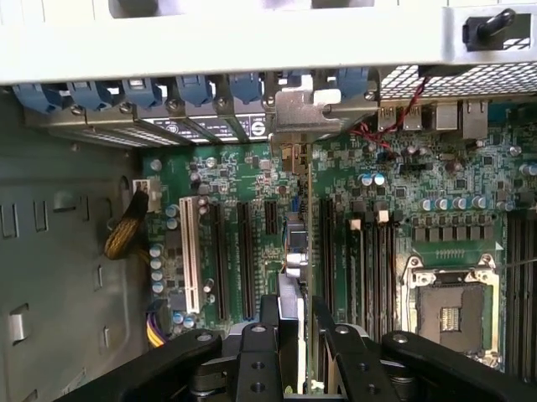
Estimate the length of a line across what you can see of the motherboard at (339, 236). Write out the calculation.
Actual span ≈ 28.6 cm
Edges: (148, 236), (523, 236)
Apparent span = 523 − 148 = 375 px
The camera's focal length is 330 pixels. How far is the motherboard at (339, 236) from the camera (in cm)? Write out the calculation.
Distance from the camera = focal length × actual span ÷ apparent span = 330 × 28.6 ÷ 375 = 25.2 cm
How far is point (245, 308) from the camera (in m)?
0.253
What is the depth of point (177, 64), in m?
0.094
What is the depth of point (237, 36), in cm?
9.4
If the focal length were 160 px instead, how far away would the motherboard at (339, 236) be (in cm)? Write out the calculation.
Distance from the camera = focal length × actual span ÷ apparent span = 160 × 28.6 ÷ 375 = 12.2 cm
